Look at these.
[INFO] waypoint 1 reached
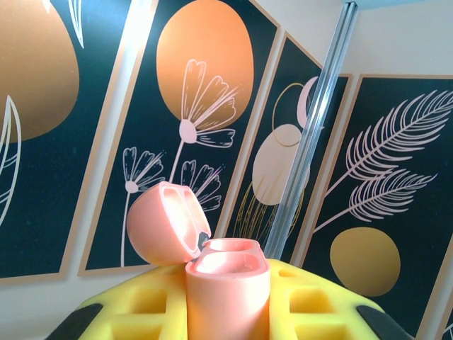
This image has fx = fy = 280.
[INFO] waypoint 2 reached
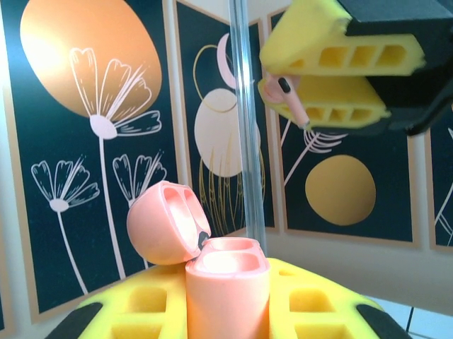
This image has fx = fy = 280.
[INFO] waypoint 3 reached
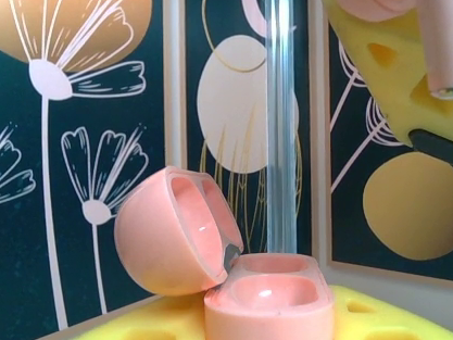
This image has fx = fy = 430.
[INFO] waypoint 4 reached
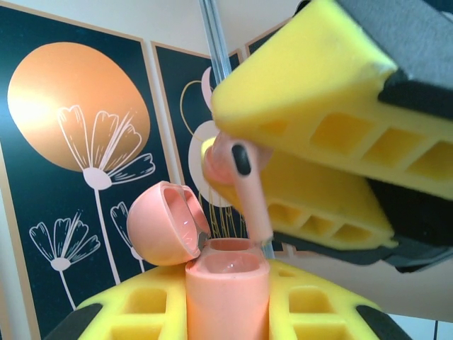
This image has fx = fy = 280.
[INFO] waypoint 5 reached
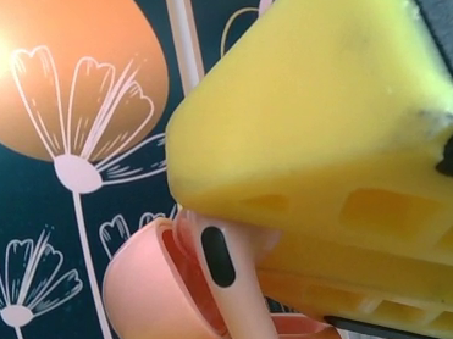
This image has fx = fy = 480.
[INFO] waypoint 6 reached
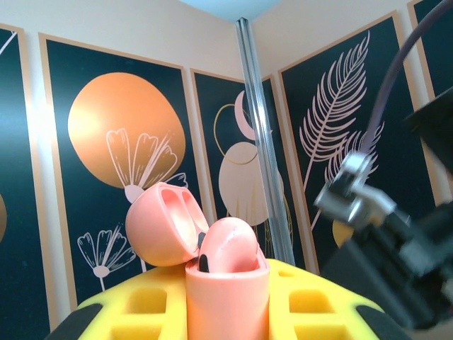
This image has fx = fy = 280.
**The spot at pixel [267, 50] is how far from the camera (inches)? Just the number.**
34.7

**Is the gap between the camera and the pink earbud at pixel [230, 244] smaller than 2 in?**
No

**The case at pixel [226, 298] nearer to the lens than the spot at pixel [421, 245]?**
Yes

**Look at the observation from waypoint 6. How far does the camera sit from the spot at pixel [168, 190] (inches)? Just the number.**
3.5

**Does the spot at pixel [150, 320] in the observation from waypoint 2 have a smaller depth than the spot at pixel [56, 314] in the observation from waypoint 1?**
Yes

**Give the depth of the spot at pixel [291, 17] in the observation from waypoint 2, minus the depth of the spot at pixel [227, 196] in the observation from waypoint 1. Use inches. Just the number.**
-23.6

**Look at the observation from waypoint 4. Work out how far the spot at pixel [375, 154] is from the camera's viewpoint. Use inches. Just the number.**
2.5

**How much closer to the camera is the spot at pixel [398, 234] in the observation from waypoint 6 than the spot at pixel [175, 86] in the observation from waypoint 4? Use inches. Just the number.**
21.5

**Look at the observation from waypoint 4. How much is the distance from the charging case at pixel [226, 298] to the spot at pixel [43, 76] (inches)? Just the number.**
22.6

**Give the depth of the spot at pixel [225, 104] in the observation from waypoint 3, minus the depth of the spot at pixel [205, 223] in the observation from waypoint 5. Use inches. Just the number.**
26.7

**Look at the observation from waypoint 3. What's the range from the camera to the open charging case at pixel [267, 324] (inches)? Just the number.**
2.6

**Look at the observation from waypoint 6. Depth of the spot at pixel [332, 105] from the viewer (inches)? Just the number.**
29.3

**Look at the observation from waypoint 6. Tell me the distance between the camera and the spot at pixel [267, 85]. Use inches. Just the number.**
34.9

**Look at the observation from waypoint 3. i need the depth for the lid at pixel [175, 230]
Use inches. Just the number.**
3.0

